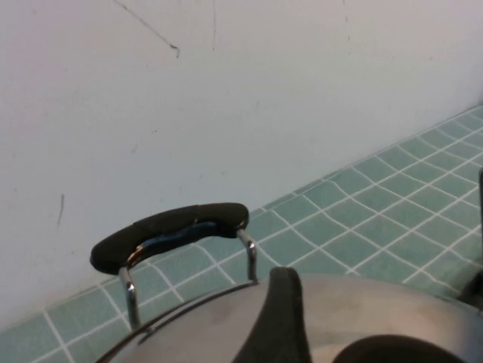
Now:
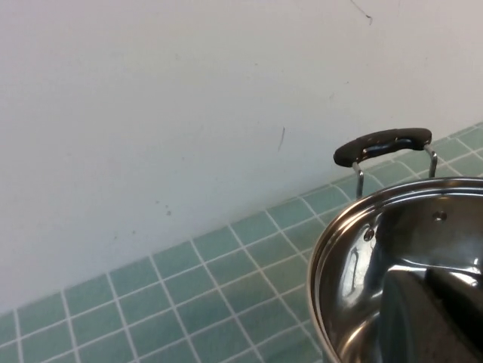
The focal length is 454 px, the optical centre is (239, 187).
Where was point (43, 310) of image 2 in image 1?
out of view
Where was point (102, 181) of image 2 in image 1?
out of view
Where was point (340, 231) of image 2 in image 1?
out of view
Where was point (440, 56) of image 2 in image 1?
[272, 101]
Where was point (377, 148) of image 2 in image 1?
[164, 239]
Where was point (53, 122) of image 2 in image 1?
out of view
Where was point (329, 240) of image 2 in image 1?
out of view
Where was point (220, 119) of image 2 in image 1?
out of view
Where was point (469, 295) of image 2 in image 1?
on the gripper
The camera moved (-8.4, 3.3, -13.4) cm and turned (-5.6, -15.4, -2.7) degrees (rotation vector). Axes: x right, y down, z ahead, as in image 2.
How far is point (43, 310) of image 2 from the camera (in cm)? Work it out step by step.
Same point in image 1: out of view, so can't triangulate
Depth ≈ 51.1 cm
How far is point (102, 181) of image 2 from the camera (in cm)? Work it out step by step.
Same point in image 1: out of view, so can't triangulate
Depth ≈ 48.0 cm
